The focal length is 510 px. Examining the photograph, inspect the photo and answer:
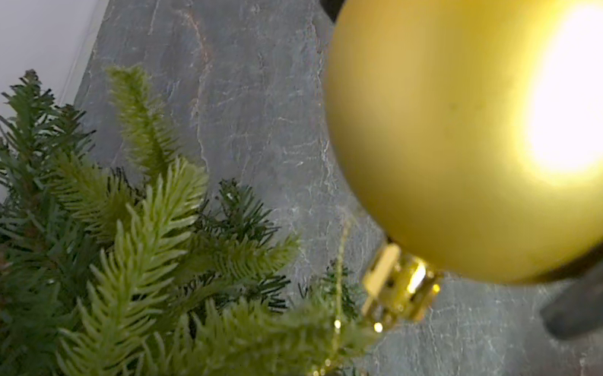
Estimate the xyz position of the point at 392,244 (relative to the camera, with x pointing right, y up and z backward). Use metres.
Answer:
(0.016, -0.009, -0.090)

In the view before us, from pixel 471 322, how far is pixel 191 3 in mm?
392

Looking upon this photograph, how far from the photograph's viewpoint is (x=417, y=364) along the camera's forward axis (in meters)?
0.399

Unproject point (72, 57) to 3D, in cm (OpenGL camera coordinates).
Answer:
(-26.1, 14.2, -56.8)

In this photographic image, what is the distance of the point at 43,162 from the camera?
0.200 meters

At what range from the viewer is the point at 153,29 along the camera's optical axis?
538 millimetres

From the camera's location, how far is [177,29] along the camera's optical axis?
1.730ft

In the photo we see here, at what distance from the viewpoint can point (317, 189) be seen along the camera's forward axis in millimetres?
447

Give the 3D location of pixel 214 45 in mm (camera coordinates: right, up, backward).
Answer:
(-89, 138, -508)

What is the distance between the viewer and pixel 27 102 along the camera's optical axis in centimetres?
19.7

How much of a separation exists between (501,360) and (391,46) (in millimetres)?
359

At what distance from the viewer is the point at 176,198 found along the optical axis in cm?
15.4

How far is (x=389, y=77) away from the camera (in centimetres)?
7.2

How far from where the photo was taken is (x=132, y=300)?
15.1 centimetres
